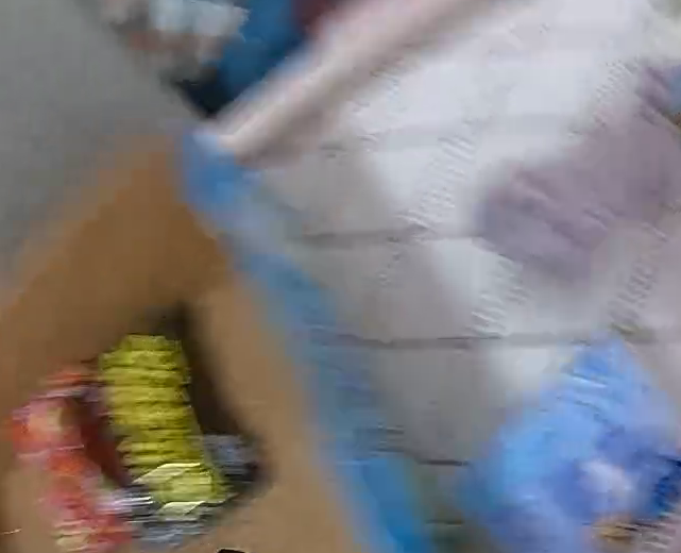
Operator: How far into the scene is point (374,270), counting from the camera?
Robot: about 323 millimetres
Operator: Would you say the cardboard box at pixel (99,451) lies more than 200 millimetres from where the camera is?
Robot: yep
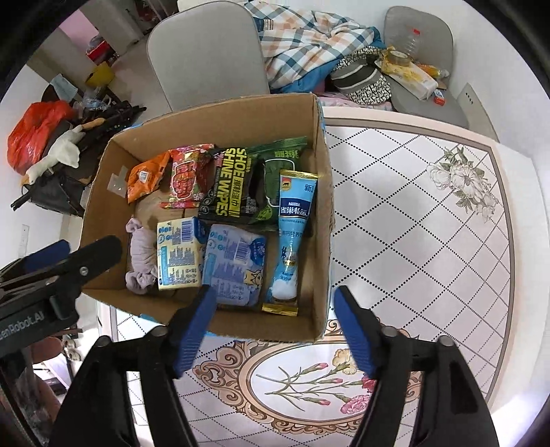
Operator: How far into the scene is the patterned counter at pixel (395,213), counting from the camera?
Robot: about 265 millimetres
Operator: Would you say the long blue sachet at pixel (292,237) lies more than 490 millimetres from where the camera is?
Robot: nope
